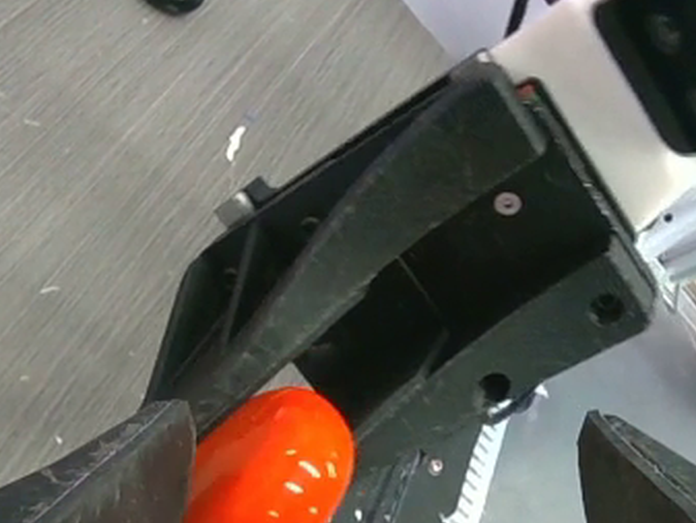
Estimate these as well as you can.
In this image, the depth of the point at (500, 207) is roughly 0.193 m.
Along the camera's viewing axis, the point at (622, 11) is 0.173 m out.
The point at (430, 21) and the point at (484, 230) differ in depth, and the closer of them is the point at (484, 230).
